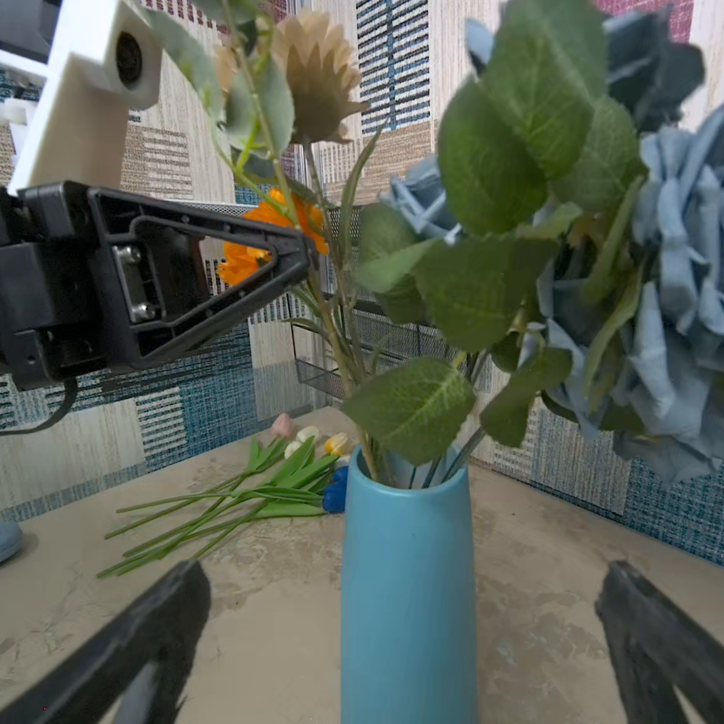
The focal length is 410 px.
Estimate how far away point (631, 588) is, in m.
0.084
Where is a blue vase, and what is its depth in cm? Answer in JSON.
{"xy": [407, 556], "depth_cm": 21.4}
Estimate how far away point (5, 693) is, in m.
0.335
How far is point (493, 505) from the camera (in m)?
0.560
